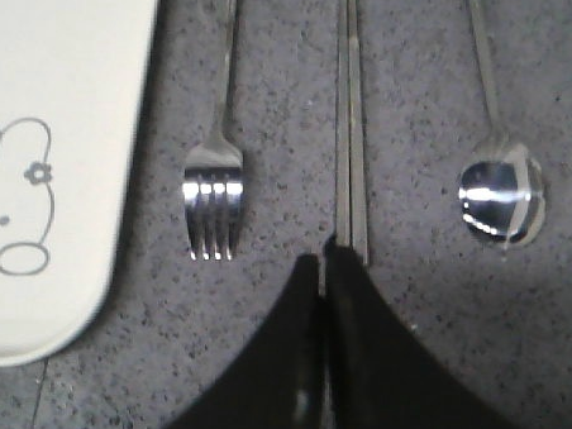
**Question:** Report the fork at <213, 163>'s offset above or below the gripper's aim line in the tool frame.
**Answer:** 36 mm down

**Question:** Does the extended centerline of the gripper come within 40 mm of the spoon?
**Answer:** no

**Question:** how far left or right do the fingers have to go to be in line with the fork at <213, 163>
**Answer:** 47 mm left

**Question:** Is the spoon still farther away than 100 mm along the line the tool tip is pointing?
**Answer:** yes

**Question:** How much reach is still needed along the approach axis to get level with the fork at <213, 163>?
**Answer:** 142 mm

